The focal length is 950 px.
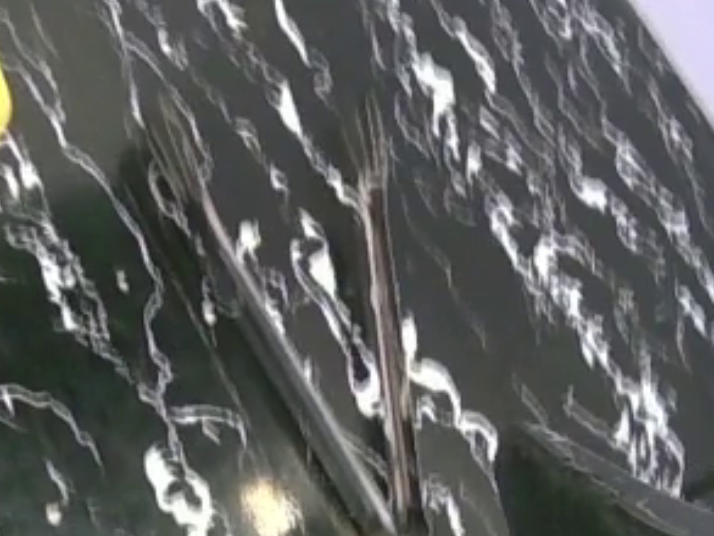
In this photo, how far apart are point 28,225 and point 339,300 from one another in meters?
0.180

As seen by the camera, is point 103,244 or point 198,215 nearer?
point 103,244

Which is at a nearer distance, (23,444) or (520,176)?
(23,444)

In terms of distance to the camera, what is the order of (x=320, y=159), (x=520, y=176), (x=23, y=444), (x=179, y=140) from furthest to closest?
(x=520, y=176) → (x=320, y=159) → (x=179, y=140) → (x=23, y=444)

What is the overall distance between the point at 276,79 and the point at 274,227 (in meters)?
0.107

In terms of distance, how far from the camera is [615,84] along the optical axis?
2.547ft

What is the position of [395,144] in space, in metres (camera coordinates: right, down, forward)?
(0.023, -0.079, 0.626)

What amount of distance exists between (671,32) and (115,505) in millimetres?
631

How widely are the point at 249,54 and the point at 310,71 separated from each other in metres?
0.042

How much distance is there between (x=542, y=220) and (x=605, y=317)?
0.077 meters

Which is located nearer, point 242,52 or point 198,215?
point 198,215

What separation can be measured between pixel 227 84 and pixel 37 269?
179 millimetres

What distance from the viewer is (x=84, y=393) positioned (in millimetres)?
446

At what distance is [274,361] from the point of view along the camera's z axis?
0.507 meters

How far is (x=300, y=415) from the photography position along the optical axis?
0.503 metres

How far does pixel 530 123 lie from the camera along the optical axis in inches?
27.67

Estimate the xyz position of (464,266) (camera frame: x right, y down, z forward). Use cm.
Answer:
(6.5, 0.0, 61.0)

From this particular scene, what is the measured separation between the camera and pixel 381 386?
1.762ft

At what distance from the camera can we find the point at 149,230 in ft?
1.655

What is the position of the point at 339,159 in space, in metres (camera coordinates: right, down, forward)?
(-0.012, -0.066, 0.596)

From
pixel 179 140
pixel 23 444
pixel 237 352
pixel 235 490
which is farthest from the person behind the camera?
pixel 179 140

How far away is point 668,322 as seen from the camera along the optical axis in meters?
0.685

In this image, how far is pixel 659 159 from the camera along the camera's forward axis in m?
0.762
